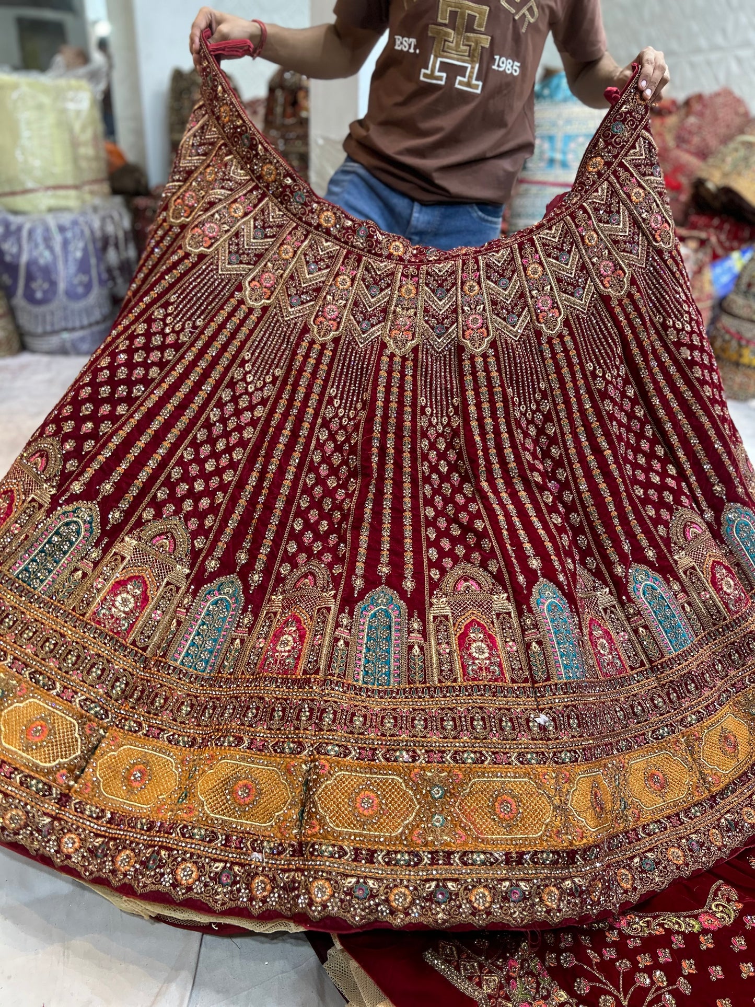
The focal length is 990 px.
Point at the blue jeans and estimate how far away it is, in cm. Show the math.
Pixel: (411, 211)
Endpoints: (329, 185), (496, 235)
Size in the image = sqrt((496 - 329)**2 + (235 - 185)**2) = 174 px
Physical size ~ 35.0 cm
Depth = focal length * physical size / size in the image = 990 * 35.0 / 174 = 199.1 cm
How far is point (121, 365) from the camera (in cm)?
174.2
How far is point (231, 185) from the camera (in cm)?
179.1
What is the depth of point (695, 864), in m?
1.520
